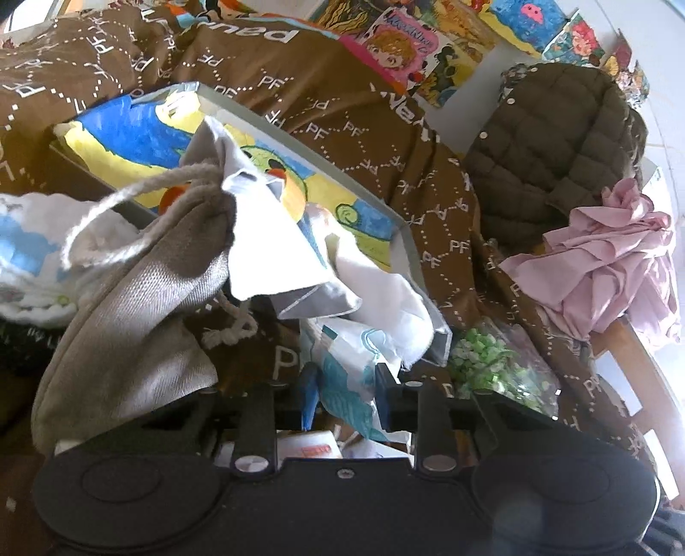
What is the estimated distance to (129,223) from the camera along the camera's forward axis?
0.147 metres

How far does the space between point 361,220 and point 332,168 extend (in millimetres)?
79

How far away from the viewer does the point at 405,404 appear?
9.6cm

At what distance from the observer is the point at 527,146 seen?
0.657 meters

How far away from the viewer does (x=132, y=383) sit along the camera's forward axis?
110 mm

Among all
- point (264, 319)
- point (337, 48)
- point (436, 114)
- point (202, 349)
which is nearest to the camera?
point (202, 349)

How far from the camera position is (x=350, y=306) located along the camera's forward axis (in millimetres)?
159

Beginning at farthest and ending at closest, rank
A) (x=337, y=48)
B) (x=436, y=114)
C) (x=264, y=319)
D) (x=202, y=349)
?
(x=436, y=114) → (x=337, y=48) → (x=264, y=319) → (x=202, y=349)

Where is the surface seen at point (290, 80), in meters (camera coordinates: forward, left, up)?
(0.396, 0.084, 0.321)

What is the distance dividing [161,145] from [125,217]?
14.4 centimetres

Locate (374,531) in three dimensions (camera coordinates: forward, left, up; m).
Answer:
(0.044, -0.005, -0.040)

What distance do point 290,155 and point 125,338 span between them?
346 millimetres

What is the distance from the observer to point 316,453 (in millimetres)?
131

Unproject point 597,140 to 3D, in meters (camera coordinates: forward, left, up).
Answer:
(0.531, -0.611, 0.378)

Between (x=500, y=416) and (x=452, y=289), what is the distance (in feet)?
1.205

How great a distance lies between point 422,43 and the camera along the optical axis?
0.763 metres

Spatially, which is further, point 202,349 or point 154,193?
point 154,193

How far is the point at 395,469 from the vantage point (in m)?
0.061

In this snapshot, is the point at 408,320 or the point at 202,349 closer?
the point at 202,349

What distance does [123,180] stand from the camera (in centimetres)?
19.7

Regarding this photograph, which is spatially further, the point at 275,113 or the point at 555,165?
the point at 555,165

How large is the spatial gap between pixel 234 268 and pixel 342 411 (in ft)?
0.259
